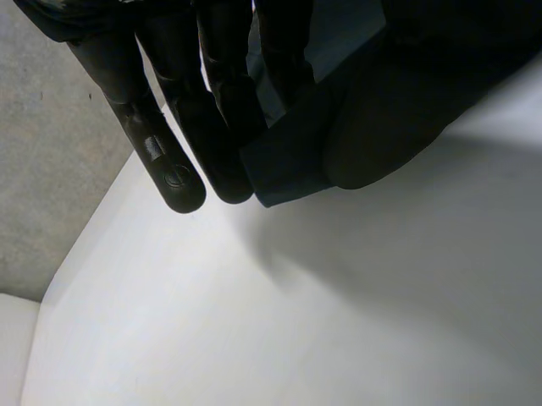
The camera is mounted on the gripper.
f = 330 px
Q: How far off is pixel column 47, row 297 from whoever took this picture? Round it. Tell me briefly.
A: Somewhere near 22 inches.
Q: Which is the more distant of pixel column 43, row 252 and pixel column 13, row 85? Tell me briefly.
A: Pixel column 43, row 252.
Q: Estimate the camera's range to pixel column 74, row 103. Round it. Tell me briefly.
A: Maybe 21 inches.
Q: how far away is pixel column 15, row 55 from the camera in this shot
Round it. Tell me briefly.
A: Roughly 19 inches from the viewpoint.
Q: What distance separates pixel column 90, row 134 from the camera? Round it. Tell me briefly.
A: Somewhere near 22 inches.
Q: How far does pixel column 47, row 297 sit from pixel column 90, row 134? Round it. Tell me briefly.
A: I'd say 11 inches.
Q: How far off is pixel column 41, row 264 from whoever took this picture? Round it. Tell me briefly.
A: Close to 23 inches.
Q: Measure how far pixel column 13, row 85 and pixel column 74, row 103 are from each other. Round it. Tell me briefly.
A: About 3 inches apart.
